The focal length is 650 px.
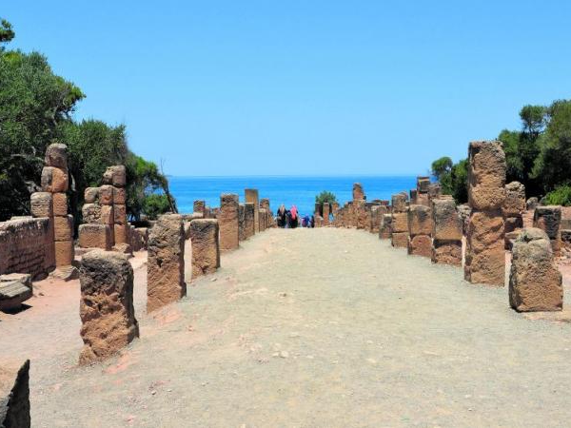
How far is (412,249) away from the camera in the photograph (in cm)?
1739

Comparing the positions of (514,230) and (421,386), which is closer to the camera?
(421,386)

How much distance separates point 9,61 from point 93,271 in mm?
24920

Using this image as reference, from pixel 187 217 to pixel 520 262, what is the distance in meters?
24.2

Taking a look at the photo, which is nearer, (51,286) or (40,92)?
(51,286)

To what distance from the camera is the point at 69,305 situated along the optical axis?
14517 mm

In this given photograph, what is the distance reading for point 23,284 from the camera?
14.3 m

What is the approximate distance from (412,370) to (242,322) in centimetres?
284

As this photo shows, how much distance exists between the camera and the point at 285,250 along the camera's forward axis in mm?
18345

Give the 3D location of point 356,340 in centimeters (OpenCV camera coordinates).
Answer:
(91, 161, 832)

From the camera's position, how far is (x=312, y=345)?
8035 mm

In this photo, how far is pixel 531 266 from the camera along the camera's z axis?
9.90m

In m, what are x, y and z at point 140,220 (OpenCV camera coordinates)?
(-8.45, 0.36, 38.11)

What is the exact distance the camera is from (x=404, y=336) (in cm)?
856

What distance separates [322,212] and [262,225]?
20.8 meters

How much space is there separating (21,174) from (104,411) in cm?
2322

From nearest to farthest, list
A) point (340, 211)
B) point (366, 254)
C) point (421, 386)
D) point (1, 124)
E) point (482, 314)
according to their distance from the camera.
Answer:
1. point (421, 386)
2. point (482, 314)
3. point (366, 254)
4. point (1, 124)
5. point (340, 211)

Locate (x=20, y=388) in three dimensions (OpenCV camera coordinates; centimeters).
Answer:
(-200, 132, 495)

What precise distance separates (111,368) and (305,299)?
3.64m

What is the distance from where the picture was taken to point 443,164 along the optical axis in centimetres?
5931

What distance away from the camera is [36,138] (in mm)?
27154

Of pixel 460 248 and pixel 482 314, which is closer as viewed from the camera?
pixel 482 314

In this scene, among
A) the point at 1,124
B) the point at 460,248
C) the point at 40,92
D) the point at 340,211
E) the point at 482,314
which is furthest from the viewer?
the point at 340,211
